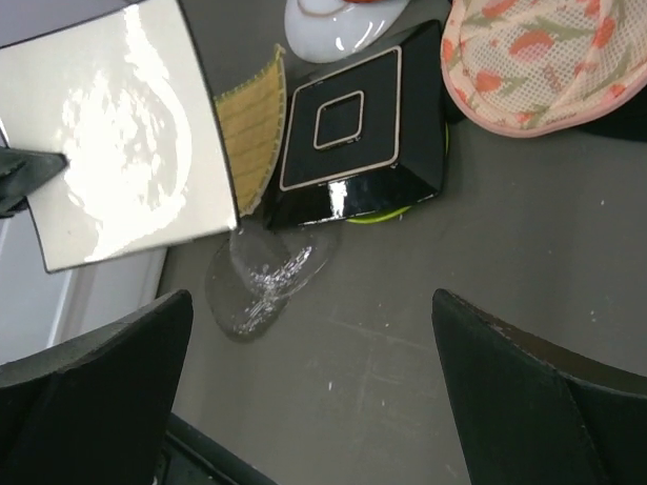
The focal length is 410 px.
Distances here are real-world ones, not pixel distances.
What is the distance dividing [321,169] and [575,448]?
14.86 inches

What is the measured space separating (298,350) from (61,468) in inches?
15.32

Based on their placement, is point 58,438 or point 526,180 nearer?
point 58,438

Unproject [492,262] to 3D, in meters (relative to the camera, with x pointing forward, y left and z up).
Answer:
(0.350, -0.144, -0.017)

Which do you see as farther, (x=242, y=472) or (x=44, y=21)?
(x=44, y=21)

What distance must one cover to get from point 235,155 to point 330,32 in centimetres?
19.8

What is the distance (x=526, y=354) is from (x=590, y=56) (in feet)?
0.934

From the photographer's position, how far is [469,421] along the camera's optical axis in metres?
0.113

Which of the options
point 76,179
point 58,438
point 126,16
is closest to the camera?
point 58,438

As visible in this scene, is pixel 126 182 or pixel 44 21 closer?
pixel 126 182

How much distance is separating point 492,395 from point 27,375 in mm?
98

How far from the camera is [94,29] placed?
1.195 feet

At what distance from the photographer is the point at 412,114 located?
15.24 inches

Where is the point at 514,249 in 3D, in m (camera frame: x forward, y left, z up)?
(0.342, -0.159, -0.006)

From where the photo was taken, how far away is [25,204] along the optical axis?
412mm

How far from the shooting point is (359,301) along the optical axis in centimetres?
42.0

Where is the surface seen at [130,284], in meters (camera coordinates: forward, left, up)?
(0.584, 0.274, -0.060)

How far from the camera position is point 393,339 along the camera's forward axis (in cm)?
39.0

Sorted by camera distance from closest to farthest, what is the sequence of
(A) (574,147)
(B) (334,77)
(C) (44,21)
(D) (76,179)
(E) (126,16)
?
(A) (574,147), (E) (126,16), (D) (76,179), (B) (334,77), (C) (44,21)

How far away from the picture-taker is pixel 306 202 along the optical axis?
430 millimetres

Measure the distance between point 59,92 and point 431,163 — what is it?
352mm

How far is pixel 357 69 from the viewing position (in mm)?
447

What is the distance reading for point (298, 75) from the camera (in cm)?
54.2
